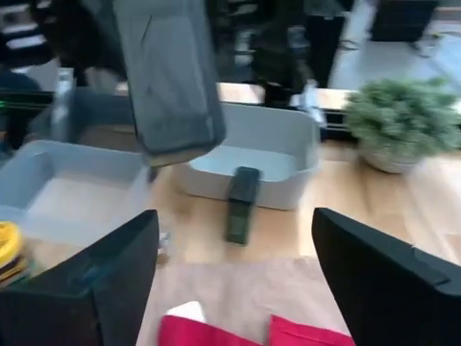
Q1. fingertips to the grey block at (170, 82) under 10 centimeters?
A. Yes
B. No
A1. A

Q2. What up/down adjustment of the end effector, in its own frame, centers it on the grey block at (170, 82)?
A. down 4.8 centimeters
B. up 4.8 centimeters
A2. B

